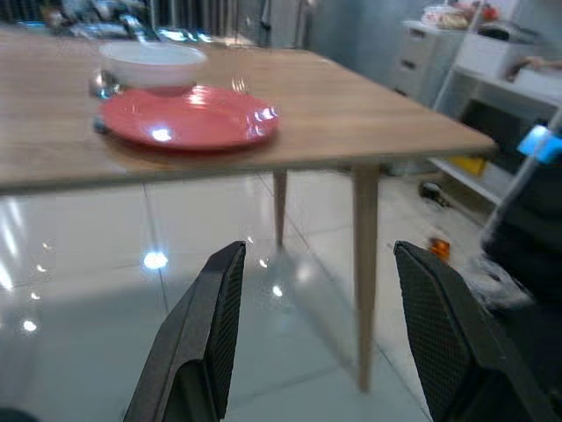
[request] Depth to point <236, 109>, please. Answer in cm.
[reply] roughly 47.4 cm
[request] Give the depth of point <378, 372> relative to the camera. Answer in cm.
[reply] roughly 91.8 cm
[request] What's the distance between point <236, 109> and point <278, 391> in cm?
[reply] roughly 68.2 cm
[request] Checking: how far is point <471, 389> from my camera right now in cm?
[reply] roughly 6.7 cm
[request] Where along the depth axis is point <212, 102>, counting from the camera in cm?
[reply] roughly 47.8 cm
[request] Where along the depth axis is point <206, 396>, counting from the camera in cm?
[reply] roughly 6.6 cm
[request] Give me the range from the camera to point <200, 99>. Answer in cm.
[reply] roughly 47.7 cm
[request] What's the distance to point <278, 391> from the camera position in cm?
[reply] roughly 84.3 cm
